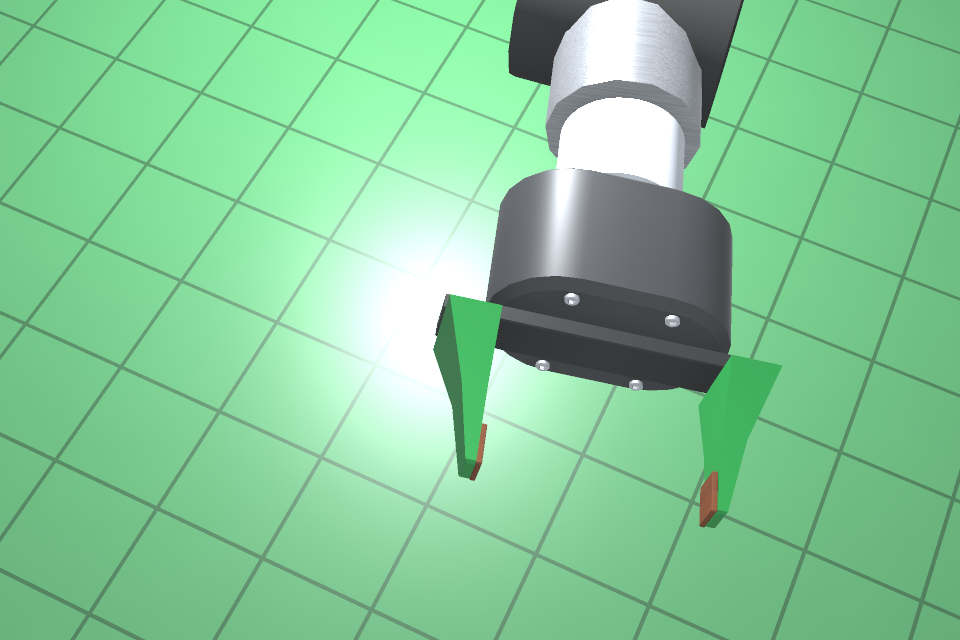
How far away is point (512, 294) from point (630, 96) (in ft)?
0.33

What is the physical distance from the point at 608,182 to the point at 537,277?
0.05m

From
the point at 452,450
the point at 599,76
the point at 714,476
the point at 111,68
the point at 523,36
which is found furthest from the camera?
the point at 111,68

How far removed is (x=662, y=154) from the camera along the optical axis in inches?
18.56

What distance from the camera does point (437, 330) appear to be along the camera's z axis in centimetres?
44.4

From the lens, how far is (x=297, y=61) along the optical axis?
68.0cm

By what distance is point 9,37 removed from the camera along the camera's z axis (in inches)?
26.84

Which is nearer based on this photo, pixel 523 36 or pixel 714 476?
pixel 714 476

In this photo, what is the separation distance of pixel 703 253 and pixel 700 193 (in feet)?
0.68

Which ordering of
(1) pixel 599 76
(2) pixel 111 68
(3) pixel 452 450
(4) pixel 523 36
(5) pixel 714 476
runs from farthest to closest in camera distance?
1. (2) pixel 111 68
2. (3) pixel 452 450
3. (4) pixel 523 36
4. (1) pixel 599 76
5. (5) pixel 714 476

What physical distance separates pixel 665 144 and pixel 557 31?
73 mm

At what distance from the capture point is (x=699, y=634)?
532 millimetres

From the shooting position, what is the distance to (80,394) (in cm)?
57.8

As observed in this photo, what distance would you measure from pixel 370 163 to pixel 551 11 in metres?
0.16

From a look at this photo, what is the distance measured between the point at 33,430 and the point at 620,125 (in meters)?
0.29

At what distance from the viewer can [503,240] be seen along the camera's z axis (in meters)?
0.45

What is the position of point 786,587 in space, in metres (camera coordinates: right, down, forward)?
(0.126, 0.110, 0.543)

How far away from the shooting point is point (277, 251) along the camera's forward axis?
2.032 ft

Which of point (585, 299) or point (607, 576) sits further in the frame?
point (607, 576)

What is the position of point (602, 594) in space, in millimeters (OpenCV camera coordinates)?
(50, 112, 539)

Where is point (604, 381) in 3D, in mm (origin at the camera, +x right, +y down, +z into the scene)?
(44, 22, 467)

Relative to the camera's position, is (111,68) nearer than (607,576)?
No

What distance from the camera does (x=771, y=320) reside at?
60.9 centimetres
